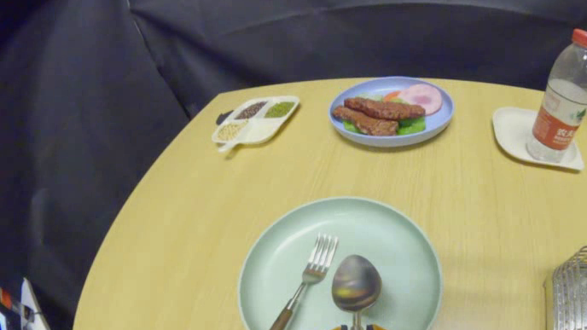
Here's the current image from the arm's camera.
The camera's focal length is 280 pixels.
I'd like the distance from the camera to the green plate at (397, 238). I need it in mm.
255 mm
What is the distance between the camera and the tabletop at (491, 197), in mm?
258 mm
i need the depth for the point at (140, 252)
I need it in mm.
394 mm
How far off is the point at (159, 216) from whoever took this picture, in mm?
442 mm
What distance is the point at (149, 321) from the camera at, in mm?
289 mm
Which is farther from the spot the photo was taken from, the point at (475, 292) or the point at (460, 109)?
The point at (460, 109)
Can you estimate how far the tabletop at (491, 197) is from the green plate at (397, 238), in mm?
134 mm
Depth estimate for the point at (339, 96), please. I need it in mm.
480 mm
